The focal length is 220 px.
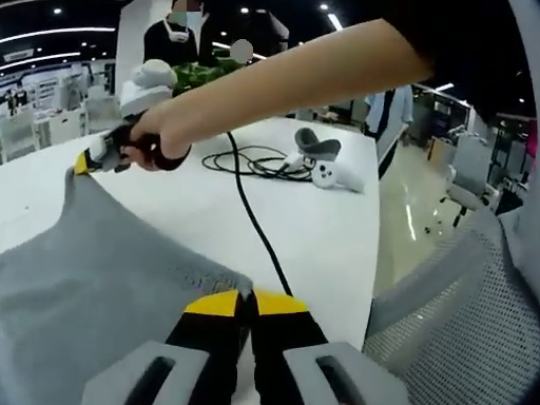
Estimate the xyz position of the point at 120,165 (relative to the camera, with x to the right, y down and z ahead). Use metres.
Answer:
(-0.198, -0.048, 0.247)

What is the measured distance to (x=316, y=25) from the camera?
3.469 meters

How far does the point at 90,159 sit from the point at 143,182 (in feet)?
0.720

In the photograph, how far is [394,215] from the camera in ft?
7.190

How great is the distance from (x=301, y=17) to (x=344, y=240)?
4654 millimetres

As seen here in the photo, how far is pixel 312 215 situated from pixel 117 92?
386.1cm

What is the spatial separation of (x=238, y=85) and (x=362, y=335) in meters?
0.278

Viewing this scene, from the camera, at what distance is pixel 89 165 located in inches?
8.75

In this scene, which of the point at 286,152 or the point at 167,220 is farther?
the point at 286,152

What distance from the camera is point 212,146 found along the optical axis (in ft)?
2.415

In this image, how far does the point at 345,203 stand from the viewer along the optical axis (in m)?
0.476

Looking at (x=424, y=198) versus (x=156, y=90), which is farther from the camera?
(x=424, y=198)

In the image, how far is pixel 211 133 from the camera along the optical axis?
20.2cm

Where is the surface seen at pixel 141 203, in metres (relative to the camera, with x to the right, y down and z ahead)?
(-0.236, 0.004, 0.366)

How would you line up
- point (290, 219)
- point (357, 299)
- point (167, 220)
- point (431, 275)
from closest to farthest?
point (431, 275)
point (357, 299)
point (167, 220)
point (290, 219)

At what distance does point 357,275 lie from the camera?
11.18 inches

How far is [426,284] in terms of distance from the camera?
0.612 feet

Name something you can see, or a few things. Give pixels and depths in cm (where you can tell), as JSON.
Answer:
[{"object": "black cable", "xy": [254, 223]}, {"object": "grey terry towel", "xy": [73, 281]}, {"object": "wide white bench", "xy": [315, 228], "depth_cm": 37.7}]
